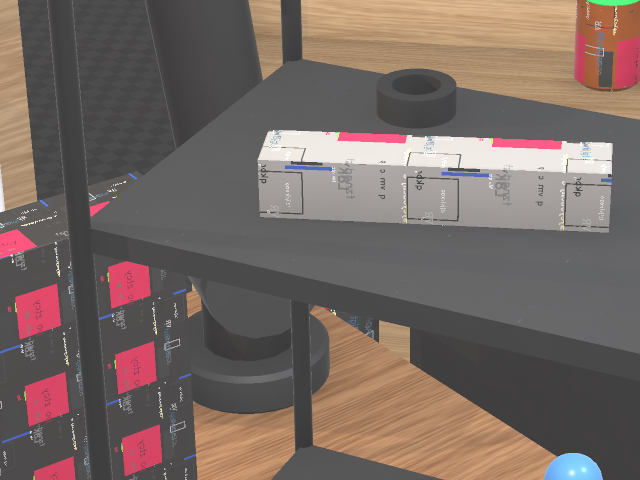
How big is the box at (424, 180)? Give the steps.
True span: about 20.1 cm
Endpoints: (258, 174), (610, 188)
Span in the image = sqrt((610 - 258)^2 + (188 - 174)^2) = 352 px
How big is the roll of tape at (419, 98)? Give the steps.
True span: about 5.0 cm
Endpoints: (376, 98), (455, 98)
Span in the image = 455 - 376 = 79 px
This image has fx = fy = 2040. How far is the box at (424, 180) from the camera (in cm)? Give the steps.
Distance = focal length * true span / span in the image = 2040 * 20.1 / 352 = 116.5 cm
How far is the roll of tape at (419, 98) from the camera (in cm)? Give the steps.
Distance = focal length * true span / span in the image = 2040 * 5.0 / 79 = 129.1 cm
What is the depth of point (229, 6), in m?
1.479
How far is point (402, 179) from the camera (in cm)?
116.7
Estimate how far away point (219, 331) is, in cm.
161.6
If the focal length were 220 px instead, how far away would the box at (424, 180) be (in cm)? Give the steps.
Distance = focal length * true span / span in the image = 220 * 20.1 / 352 = 12.6 cm
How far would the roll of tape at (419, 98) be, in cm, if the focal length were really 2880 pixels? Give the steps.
Distance = focal length * true span / span in the image = 2880 * 5.0 / 79 = 182.3 cm
